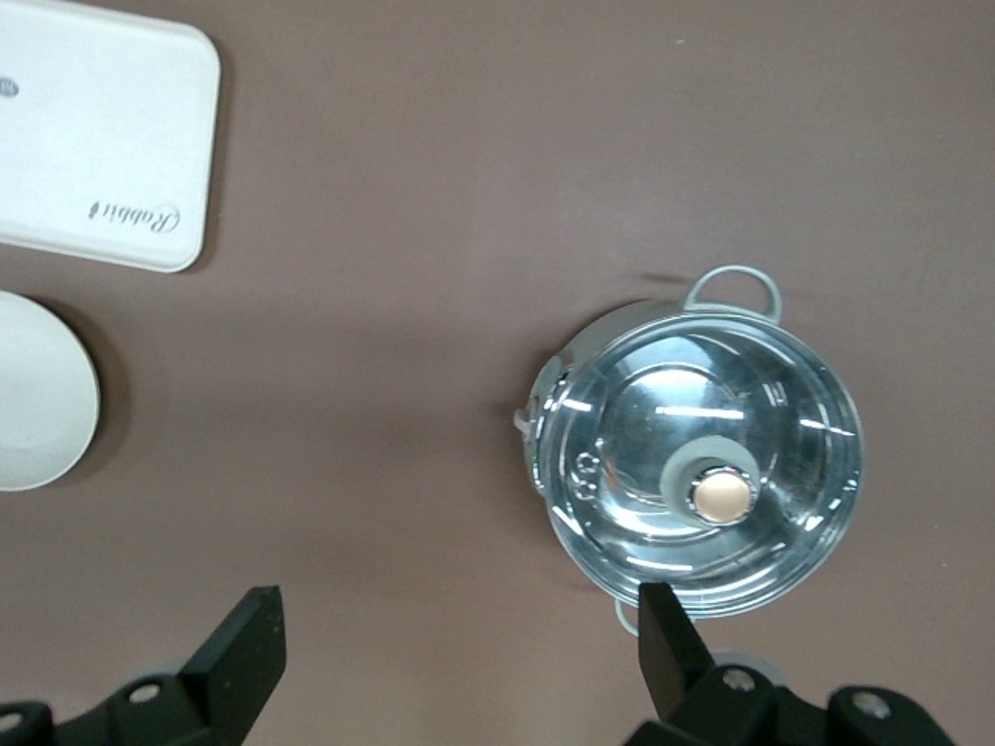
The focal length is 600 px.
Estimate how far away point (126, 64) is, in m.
0.55
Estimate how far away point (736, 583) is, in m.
0.48
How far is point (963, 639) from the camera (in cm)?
60.8
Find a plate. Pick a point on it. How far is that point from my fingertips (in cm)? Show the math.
Where the fingertips would meet: pixel (461, 594), depth ≈ 16.4 cm
Plate: pixel (50, 392), depth ≈ 59.6 cm
Forward = object depth - fingertip depth = 59.6 - 16.4 = 43.2 cm
Right of the fingertips ≈ -44.0 cm
Down from the fingertips ≈ -4.3 cm
Straight-line distance = √(forward² + right² + down²) = √(43.2² + (-44.0)² + (-4.3)²) = 61.8 cm
